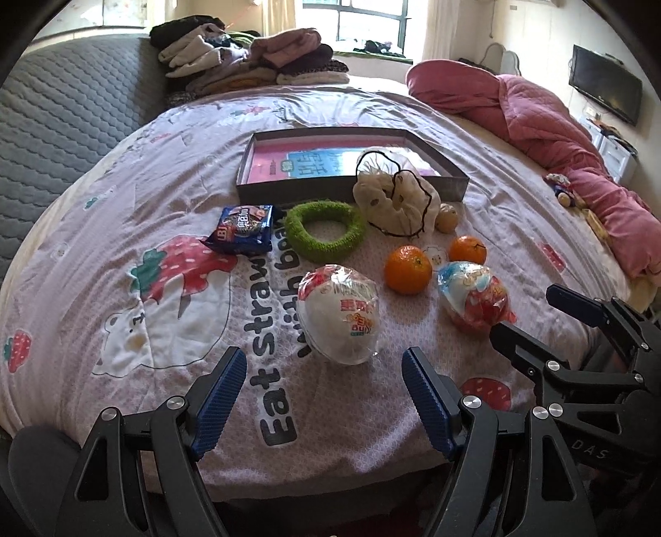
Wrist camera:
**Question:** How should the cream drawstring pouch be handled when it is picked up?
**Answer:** It should be grasped gently by its gathered fabric, as it is soft and may deform.

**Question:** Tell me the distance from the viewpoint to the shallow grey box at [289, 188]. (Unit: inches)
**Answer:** 10.5

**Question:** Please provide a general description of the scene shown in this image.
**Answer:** The image shows a bed covered with a pale, strawberry-patterned sheet, on which several items are laid out in front of black gripper jaws. A pile of folded clothing and a rumpled pink blanket lie farther back on the bed. A window and a wall-mounted screen are visible in the background.

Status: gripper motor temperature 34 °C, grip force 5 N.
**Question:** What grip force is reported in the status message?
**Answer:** The reported grip force is 5 N.

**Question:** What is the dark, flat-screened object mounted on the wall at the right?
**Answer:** A television or monitor.

